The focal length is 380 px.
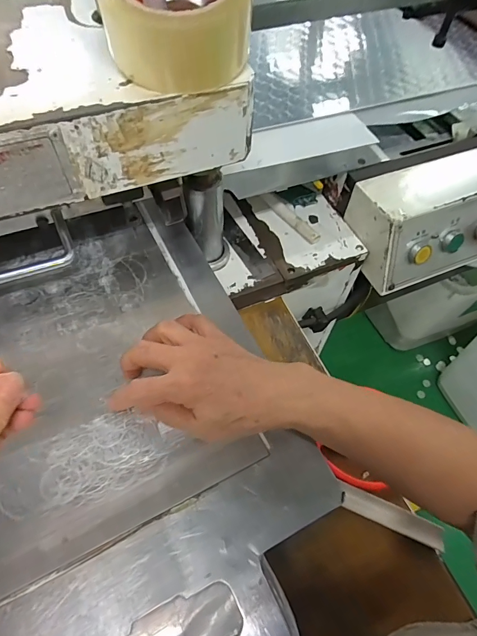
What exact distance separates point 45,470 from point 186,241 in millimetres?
261

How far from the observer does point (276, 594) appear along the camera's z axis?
268mm

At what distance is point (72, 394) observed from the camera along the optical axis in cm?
33.1

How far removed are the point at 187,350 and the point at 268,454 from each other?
0.356ft

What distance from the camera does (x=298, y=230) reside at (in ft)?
1.763

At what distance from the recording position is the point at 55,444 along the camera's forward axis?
12.00 inches

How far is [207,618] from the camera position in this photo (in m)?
0.259

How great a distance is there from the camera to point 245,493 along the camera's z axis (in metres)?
0.298

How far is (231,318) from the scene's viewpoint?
377 millimetres

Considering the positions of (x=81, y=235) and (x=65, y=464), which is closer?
(x=65, y=464)

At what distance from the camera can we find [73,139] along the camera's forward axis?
282 millimetres

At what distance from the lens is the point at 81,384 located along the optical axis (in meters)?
0.336

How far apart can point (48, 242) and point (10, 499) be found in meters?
0.250

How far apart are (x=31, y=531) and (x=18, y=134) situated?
27.9 cm

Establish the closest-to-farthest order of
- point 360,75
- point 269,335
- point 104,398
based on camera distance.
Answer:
point 104,398 < point 269,335 < point 360,75

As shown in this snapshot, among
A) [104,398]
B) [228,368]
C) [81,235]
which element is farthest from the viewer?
[81,235]

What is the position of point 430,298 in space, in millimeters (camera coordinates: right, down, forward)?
(624, -64, 1246)

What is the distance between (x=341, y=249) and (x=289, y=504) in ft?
1.146

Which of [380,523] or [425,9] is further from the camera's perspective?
[425,9]

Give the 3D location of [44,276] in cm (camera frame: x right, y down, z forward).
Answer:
(-19.7, -4.2, 39.0)

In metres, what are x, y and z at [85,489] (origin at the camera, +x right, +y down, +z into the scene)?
(-0.116, 0.130, 0.290)

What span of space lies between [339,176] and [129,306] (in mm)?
351
